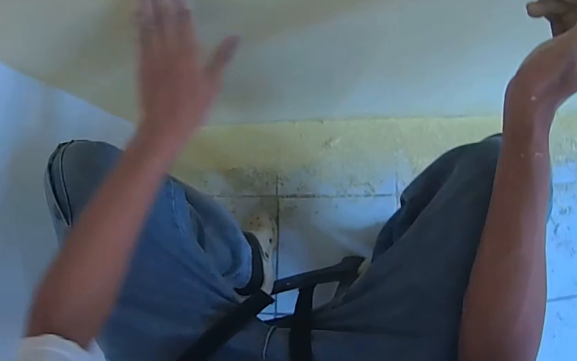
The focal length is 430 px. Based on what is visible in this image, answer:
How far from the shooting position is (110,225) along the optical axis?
399 millimetres

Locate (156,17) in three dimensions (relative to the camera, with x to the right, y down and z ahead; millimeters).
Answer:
(-144, -179, 428)

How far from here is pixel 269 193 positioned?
1.082 m

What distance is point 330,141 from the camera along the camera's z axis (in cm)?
107.0

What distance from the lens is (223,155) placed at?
111.1cm

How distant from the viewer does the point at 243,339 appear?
0.459m

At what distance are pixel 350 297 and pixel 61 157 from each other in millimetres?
405

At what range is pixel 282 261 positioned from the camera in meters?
1.087

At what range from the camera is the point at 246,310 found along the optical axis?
18.86 inches

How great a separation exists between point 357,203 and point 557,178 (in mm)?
541

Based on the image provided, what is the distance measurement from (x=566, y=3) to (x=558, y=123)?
0.823m

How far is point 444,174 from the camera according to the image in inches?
18.02

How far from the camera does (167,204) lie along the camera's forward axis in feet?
1.816

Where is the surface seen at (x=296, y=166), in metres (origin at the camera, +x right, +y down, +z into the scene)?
(0.020, -0.036, 1.074)

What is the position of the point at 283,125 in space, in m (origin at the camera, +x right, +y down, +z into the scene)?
(-0.013, -0.141, 1.098)

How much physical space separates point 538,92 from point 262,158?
83.5 centimetres
